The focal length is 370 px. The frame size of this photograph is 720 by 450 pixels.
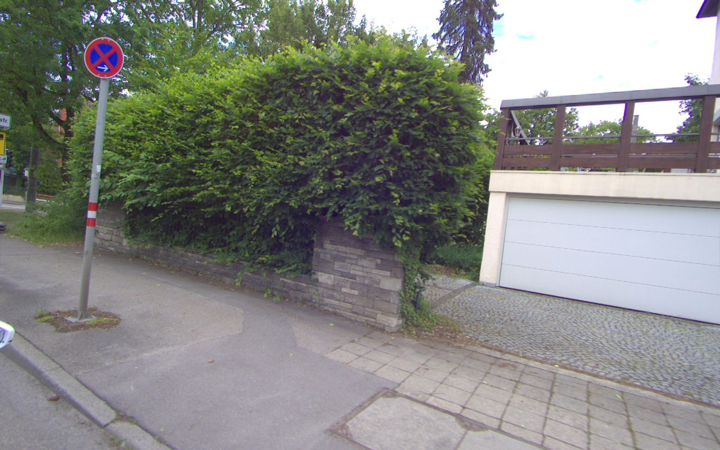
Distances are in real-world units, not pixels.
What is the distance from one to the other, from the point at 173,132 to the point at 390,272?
4530 millimetres

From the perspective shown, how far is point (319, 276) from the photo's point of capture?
5.71 meters

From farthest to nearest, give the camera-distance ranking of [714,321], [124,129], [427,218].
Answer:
[714,321] > [124,129] > [427,218]

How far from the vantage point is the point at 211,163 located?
238 inches

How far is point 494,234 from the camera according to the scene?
10178 mm

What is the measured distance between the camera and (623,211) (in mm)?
8839

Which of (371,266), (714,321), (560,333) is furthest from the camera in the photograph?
(714,321)

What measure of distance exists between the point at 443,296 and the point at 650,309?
4.84 metres

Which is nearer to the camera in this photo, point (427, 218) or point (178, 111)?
point (427, 218)

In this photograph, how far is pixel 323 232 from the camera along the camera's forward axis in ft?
18.7

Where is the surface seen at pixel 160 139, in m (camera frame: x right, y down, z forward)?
(-3.56, -1.63, 6.55)

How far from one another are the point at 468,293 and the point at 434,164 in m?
4.98

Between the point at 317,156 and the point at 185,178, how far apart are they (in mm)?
2829

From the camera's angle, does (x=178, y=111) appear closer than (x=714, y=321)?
Yes

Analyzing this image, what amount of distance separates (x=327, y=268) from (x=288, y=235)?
1.06 metres

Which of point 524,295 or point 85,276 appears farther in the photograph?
point 524,295

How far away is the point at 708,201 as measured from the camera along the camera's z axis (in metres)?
7.99

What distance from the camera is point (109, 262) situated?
7576mm

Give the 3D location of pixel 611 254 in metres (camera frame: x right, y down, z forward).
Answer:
(6.01, 0.44, 8.91)

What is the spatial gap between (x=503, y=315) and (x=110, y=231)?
30.0 ft

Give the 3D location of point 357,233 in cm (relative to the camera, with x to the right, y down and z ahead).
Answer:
(-5, -2, 446)

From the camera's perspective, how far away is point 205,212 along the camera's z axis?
20.9 ft

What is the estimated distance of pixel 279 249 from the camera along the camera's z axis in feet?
21.3
